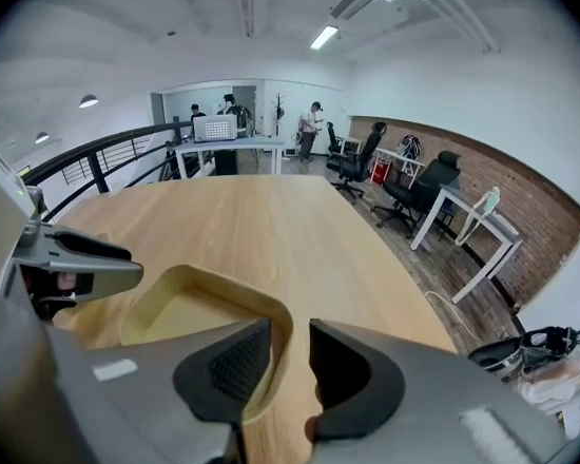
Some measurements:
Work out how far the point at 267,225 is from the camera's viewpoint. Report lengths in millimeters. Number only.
332
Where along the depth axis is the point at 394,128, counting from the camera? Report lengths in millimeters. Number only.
2367
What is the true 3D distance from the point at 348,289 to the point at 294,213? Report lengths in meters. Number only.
0.219
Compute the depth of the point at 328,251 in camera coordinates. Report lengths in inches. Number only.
11.0
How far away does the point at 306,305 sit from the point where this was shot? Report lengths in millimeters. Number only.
196
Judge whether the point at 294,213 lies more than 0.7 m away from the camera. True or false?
False.
